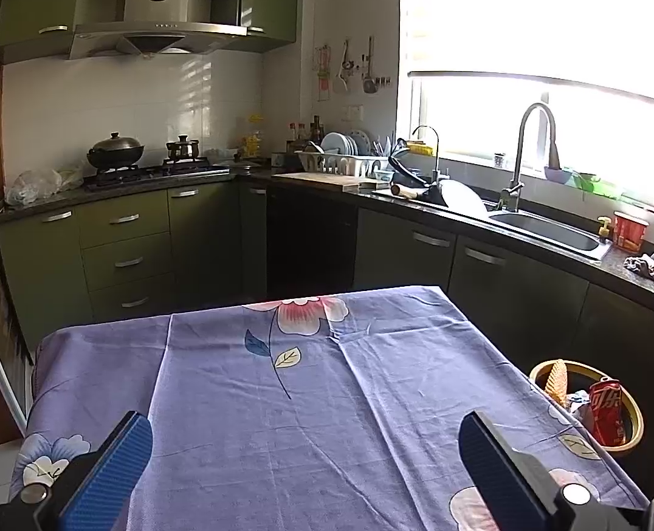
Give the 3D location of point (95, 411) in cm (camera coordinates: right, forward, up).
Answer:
(-26.1, 33.9, -15.8)

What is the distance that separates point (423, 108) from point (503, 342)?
50.43 inches

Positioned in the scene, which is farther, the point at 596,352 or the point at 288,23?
the point at 288,23

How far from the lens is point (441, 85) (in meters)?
1.631

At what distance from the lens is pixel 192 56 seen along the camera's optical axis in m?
2.015

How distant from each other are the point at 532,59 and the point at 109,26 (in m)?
1.914

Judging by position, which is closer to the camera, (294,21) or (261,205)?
(261,205)

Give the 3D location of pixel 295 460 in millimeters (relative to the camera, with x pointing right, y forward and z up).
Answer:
(-28, 315, -182)

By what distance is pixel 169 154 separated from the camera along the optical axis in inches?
76.67

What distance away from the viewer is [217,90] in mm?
2200

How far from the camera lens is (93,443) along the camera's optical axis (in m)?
0.295

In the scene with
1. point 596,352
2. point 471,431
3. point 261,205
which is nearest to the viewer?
point 471,431

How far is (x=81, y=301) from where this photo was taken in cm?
153.2

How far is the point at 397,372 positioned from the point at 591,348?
647 mm

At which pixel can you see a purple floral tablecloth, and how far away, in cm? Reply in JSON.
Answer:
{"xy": [295, 461], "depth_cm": 31.3}

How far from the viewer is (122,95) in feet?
5.916

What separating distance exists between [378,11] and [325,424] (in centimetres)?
204.9

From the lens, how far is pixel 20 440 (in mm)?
946
